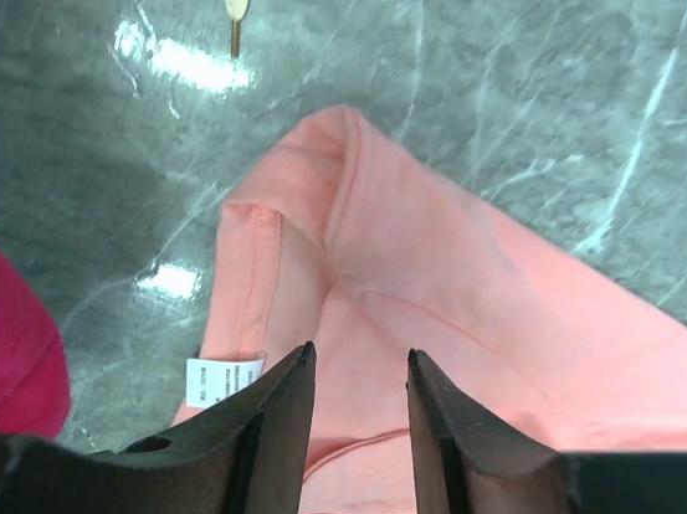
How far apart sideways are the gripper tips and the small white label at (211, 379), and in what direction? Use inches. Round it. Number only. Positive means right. -3
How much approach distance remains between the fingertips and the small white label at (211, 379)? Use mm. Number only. 36
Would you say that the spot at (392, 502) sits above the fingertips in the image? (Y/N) N.
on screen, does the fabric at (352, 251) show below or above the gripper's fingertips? Above.
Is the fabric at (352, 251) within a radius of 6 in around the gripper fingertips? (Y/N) Y.
